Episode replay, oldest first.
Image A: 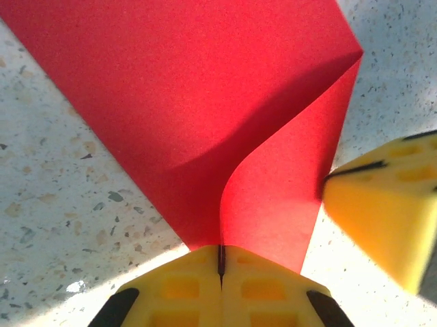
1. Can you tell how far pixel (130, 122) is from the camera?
Its depth is about 0.086m.
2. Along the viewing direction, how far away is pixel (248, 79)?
0.101m.
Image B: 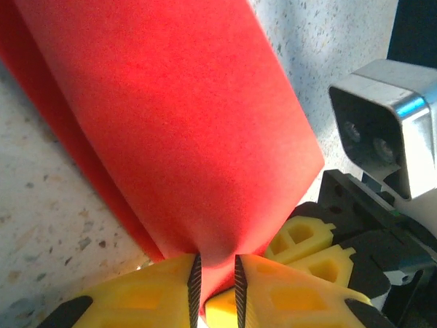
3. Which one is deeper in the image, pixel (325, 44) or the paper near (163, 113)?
Looks like pixel (325, 44).
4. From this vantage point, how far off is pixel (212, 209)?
Roughly 0.085m from the viewpoint.
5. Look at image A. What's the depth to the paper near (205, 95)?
The paper near (205, 95) sits about 0.095m away.
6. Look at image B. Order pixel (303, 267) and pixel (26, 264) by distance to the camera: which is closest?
Going with pixel (26, 264).
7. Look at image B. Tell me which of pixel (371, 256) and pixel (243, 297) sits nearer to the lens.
Looks like pixel (243, 297).
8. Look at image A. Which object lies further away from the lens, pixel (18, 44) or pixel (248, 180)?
Pixel (248, 180) is more distant.
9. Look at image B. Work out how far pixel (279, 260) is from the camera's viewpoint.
Roughly 0.120m.
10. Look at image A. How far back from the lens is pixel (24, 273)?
It's about 0.081m away.
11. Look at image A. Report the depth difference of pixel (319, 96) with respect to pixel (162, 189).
That's about 0.023m.
